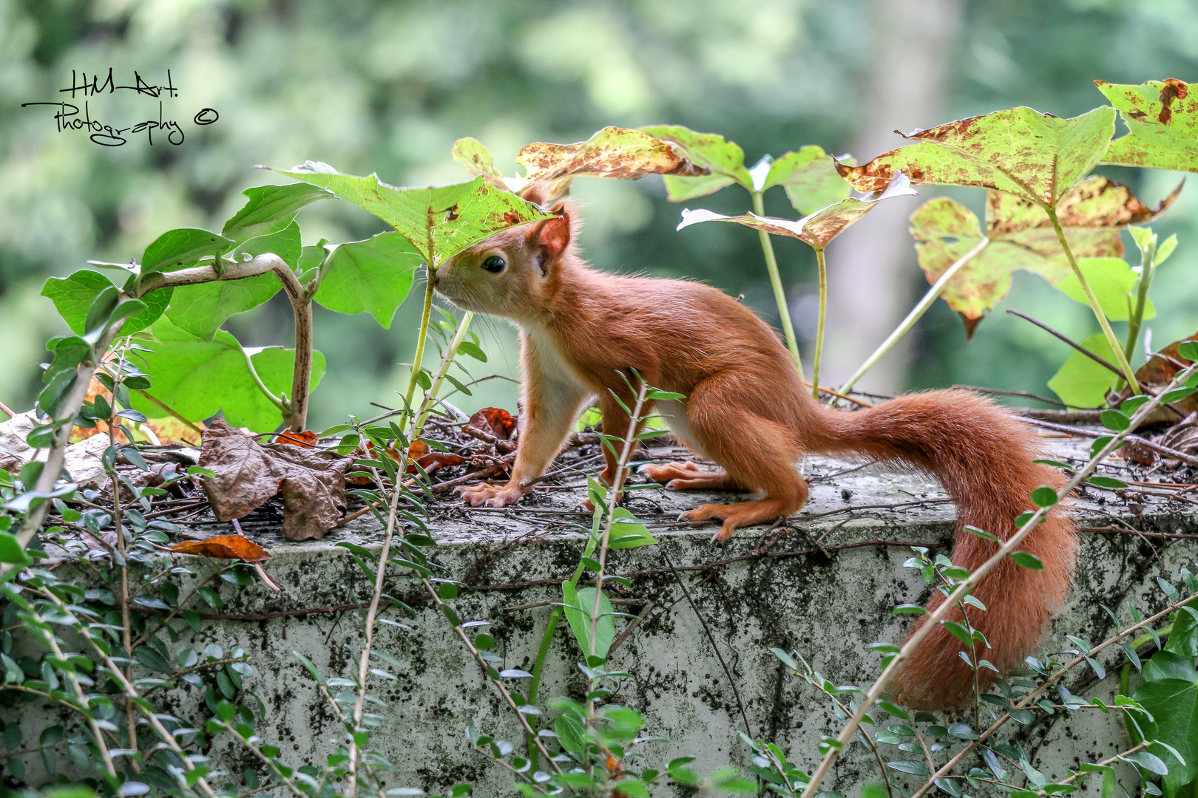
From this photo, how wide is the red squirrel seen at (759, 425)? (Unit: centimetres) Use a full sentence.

The width across the red squirrel seen at (759, 425) works out to 7.9 centimetres.

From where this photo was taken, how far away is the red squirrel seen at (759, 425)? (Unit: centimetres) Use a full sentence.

Looking through the camera, the red squirrel seen at (759, 425) is about 53.5 centimetres away.

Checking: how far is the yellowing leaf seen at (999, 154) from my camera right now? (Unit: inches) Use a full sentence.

Looking through the camera, the yellowing leaf seen at (999, 154) is about 20.0 inches away.

